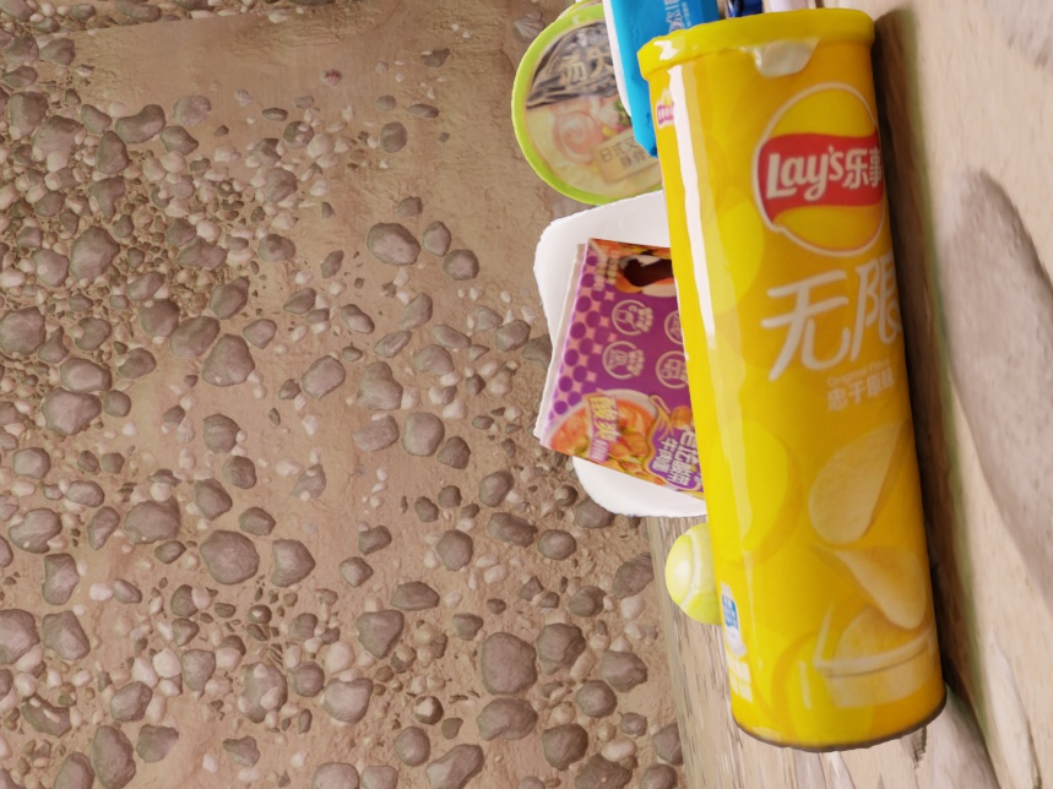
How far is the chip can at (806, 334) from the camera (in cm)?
34.9
